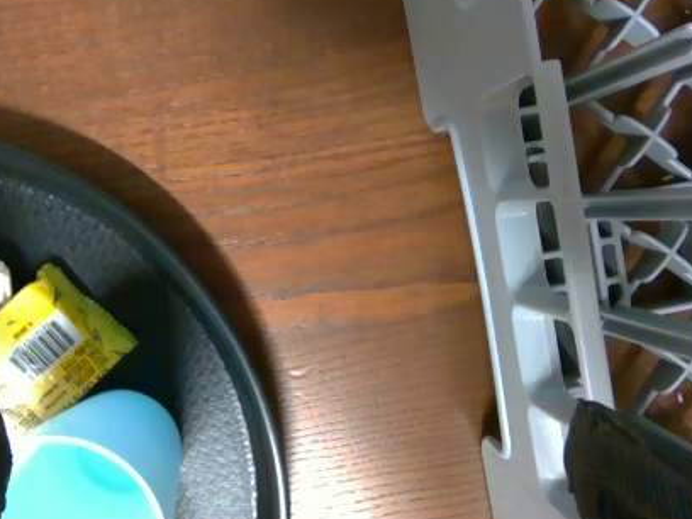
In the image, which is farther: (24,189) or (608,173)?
(608,173)

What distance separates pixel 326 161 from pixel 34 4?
15.8 cm

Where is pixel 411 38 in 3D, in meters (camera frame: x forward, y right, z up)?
(0.265, 0.031, 0.106)

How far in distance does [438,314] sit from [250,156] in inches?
4.72

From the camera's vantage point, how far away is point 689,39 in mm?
185

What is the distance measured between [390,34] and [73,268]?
18.9 cm

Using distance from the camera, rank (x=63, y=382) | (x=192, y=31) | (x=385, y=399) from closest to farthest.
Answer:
(x=63, y=382), (x=192, y=31), (x=385, y=399)

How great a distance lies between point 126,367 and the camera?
258 millimetres

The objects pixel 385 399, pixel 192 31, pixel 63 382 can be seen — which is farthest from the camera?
pixel 385 399

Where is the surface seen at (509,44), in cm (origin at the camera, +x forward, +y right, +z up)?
(18.0, 5.2, 6.9)

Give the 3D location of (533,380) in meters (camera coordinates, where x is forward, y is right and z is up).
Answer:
(0.221, 0.071, -0.047)

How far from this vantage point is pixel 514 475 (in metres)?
0.25

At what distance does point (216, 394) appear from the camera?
0.26m

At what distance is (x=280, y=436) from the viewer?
258mm

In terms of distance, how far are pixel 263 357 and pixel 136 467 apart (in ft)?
0.31

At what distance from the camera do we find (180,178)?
0.26 metres

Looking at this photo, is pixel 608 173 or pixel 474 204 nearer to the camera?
pixel 474 204

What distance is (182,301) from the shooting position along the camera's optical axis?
25.7cm

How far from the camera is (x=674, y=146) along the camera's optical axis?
0.28 metres

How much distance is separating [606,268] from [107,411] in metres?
0.23

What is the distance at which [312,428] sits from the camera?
0.28 m

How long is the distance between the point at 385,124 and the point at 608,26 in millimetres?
110
